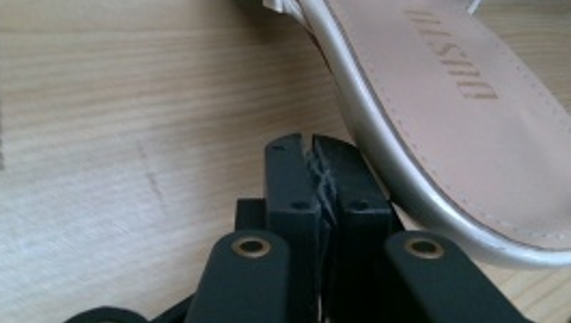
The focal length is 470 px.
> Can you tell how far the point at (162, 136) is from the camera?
It's roughly 13 centimetres from the lens.
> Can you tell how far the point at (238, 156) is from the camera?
It's roughly 14 centimetres from the lens.
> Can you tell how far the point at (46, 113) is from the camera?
It's roughly 12 centimetres from the lens.
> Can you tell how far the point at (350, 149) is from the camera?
It's roughly 10 centimetres from the lens.
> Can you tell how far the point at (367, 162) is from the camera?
It's roughly 10 centimetres from the lens.
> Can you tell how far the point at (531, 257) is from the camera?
It's roughly 9 centimetres from the lens.
